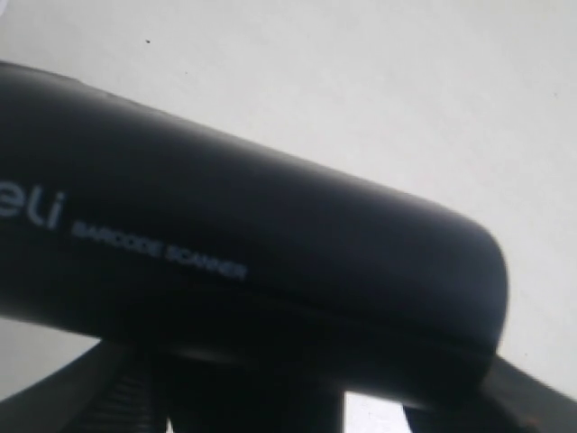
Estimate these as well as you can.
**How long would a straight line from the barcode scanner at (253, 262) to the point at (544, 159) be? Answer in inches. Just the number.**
13.0

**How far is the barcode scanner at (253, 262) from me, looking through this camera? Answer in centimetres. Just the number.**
6.2

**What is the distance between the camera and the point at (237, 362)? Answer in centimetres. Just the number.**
6.8

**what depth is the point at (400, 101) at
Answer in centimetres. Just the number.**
27.1

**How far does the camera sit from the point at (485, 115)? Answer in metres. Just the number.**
0.304

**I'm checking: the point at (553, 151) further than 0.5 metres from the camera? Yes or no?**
No

